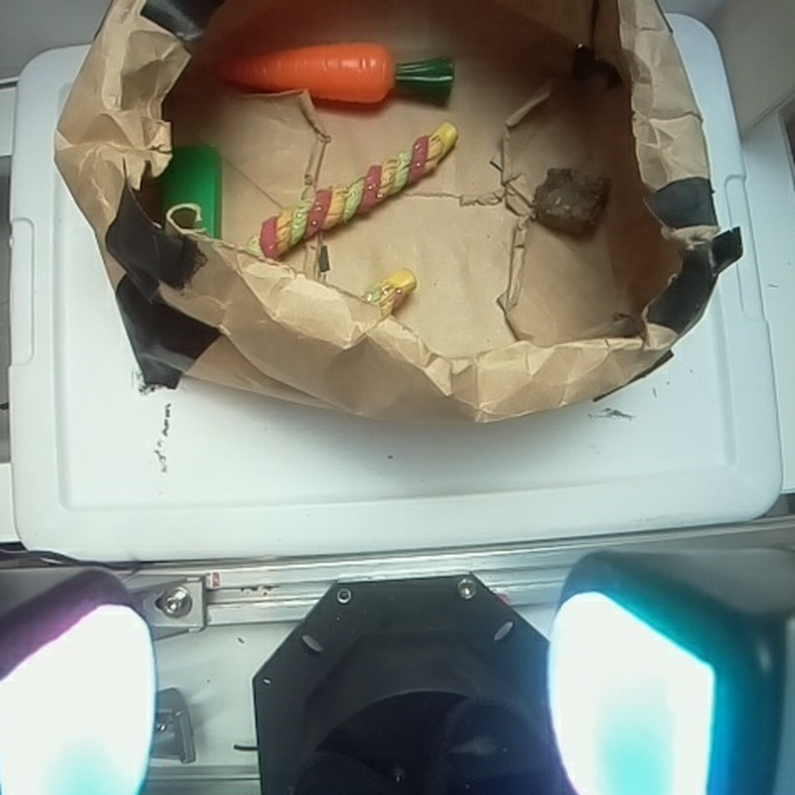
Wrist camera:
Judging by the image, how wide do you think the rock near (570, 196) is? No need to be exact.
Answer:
Width-wise, the rock near (570, 196) comes in at 4 centimetres.
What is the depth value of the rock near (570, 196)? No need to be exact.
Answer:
In this image, the depth of the rock near (570, 196) is roughly 27 centimetres.
